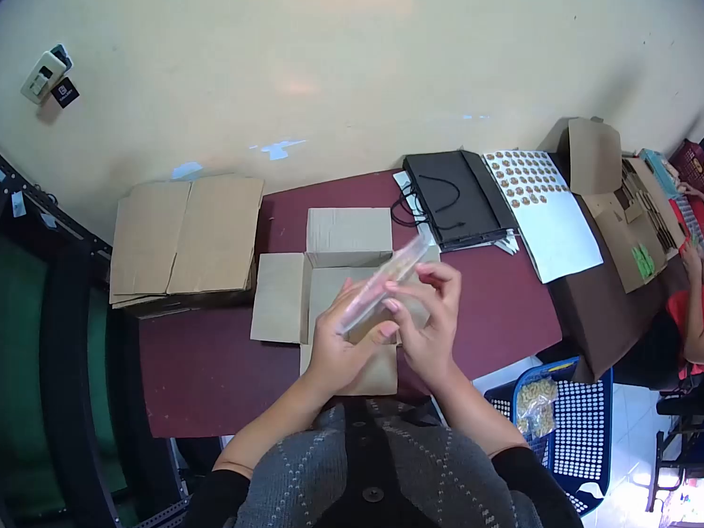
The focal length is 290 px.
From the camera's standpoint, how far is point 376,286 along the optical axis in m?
0.288

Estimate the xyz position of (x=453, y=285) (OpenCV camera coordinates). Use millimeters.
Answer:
(108, 23, 294)

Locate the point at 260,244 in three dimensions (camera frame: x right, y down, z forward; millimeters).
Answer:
(-260, -56, 791)

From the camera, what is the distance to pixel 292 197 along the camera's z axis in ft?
2.663

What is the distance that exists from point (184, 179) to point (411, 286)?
25.74 inches

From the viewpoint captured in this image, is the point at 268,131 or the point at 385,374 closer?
the point at 385,374

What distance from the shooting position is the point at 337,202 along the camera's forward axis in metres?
0.797

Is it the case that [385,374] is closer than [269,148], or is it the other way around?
[385,374]

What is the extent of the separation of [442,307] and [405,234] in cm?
52.4

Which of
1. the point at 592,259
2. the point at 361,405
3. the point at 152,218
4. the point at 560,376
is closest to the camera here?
the point at 361,405

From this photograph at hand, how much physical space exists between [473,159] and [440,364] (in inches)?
29.97

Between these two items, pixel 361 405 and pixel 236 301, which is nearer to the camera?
pixel 361 405

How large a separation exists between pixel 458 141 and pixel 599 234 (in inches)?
24.15

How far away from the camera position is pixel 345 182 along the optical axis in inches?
32.33

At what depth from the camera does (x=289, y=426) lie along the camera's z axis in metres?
0.311

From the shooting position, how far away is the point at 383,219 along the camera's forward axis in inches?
25.72

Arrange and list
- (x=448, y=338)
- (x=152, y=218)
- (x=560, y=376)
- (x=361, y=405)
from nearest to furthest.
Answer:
(x=448, y=338) < (x=361, y=405) < (x=152, y=218) < (x=560, y=376)

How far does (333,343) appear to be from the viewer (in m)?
0.289

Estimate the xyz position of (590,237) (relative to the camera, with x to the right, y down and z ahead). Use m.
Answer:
(0.812, -0.095, 0.735)

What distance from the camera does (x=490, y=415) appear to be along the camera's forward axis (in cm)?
31.6

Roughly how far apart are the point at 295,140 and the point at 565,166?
99.6cm

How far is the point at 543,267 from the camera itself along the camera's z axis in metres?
0.704

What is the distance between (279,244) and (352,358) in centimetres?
55.5
